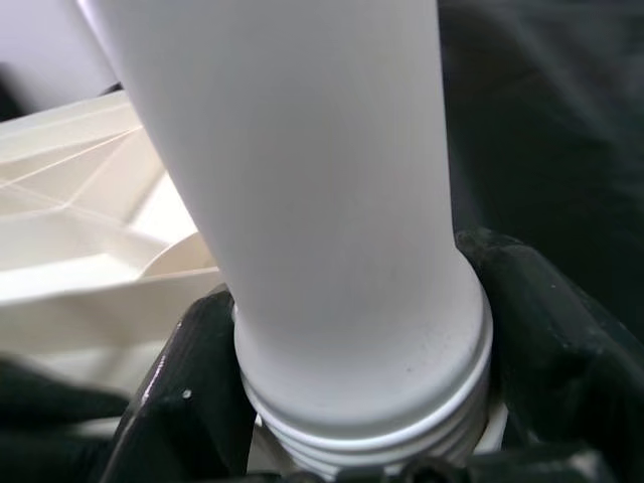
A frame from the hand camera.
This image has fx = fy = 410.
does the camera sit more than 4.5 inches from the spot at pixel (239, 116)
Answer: no
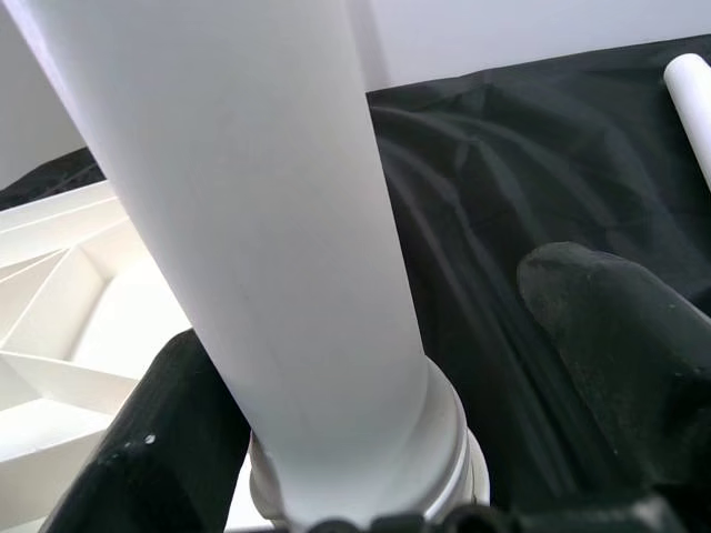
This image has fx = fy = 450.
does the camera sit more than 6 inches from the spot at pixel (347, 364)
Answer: no
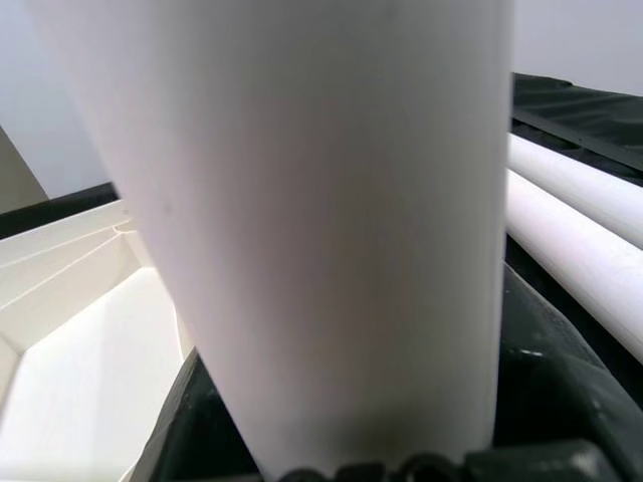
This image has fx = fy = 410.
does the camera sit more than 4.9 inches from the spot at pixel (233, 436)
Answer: no
